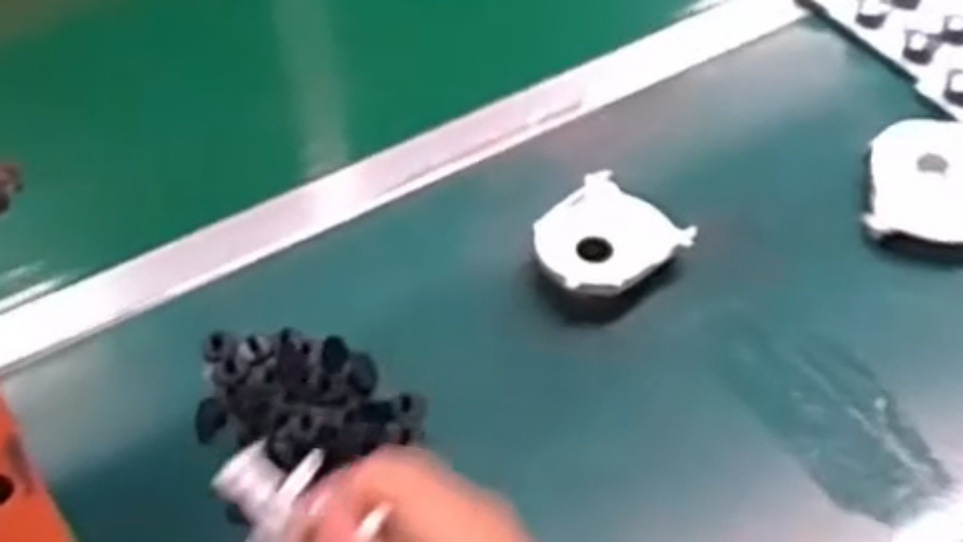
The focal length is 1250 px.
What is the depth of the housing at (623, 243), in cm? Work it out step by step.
Edge pixels: (557, 288), (654, 204)
Actual span ≈ 7.4 cm
Span in pixels = √((654 − 557)² + (288 − 204)²) = 128 px
Distance = focal length × actual span / span in pixels = 1250 × 7.4 / 128 = 72.3 cm
